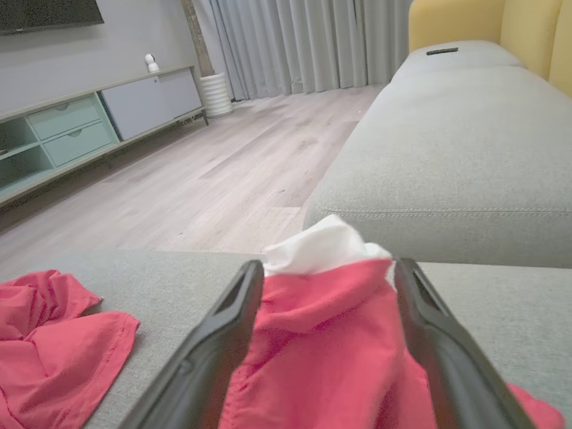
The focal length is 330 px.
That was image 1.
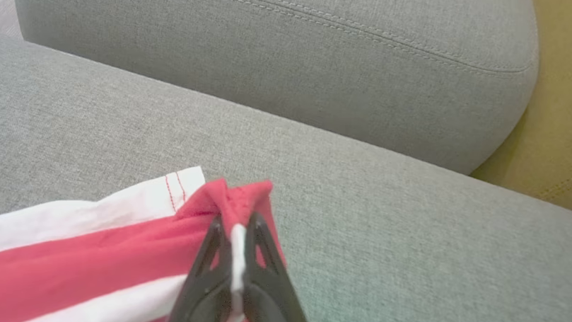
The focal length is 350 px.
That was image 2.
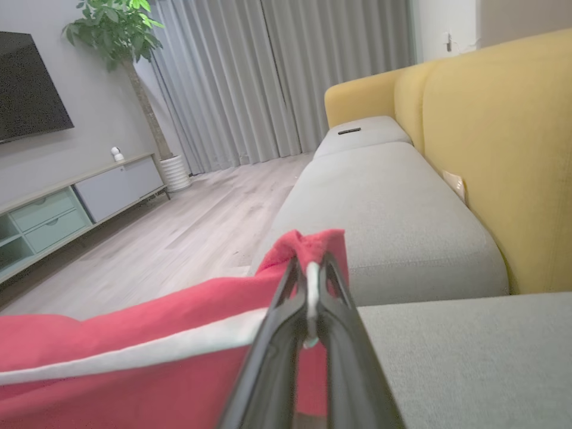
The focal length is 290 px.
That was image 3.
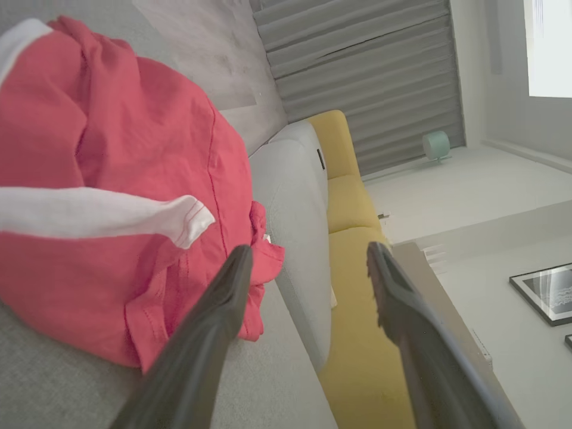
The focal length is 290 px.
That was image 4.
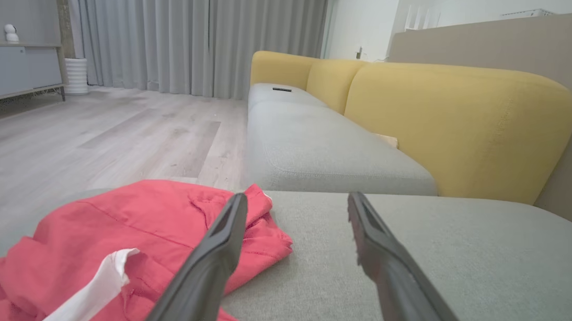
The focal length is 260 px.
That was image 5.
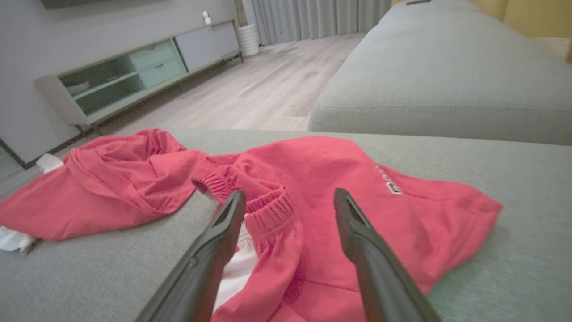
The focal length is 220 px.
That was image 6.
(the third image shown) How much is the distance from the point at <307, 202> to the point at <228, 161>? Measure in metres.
3.31 meters
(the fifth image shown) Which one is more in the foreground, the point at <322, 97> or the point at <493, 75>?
The point at <493, 75>
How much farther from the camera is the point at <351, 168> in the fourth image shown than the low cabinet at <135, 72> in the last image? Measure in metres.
1.13 meters
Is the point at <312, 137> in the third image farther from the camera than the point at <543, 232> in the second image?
Yes
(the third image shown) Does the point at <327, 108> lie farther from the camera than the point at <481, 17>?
Yes
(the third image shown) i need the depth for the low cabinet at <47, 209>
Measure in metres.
2.04 meters
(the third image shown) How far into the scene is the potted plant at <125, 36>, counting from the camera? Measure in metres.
2.99 meters
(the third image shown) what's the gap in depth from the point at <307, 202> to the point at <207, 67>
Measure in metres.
2.73 meters
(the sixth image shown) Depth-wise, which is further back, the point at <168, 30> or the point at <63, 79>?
The point at <168, 30>
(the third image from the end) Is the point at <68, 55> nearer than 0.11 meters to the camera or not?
No
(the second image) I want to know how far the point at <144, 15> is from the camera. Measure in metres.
0.32 meters
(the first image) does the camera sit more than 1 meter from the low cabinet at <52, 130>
Yes
